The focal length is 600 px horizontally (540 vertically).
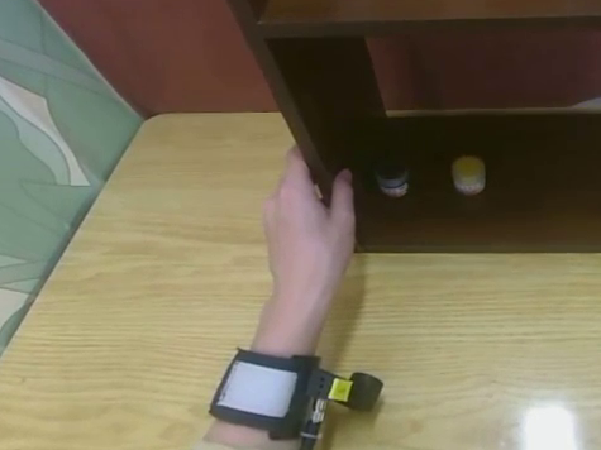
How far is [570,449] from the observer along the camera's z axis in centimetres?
43.0

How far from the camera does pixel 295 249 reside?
462mm

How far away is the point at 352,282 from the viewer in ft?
1.919

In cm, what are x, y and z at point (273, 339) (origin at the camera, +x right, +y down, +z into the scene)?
(-1.5, 8.9, 45.3)

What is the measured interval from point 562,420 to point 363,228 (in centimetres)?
27.2

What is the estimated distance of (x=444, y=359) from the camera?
0.504 meters

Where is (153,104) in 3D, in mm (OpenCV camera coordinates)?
(-173, -167, 809)

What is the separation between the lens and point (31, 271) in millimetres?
699

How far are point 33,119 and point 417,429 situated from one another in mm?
498

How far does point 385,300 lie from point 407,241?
0.238 feet

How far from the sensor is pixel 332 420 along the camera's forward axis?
1.683 ft

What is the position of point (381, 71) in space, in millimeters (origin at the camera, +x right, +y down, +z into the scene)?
(83, -182, 631)

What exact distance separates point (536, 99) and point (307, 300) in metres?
0.386

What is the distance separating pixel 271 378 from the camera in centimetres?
43.5

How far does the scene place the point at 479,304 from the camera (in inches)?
20.73

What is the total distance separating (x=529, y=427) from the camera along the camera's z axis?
44.8 cm
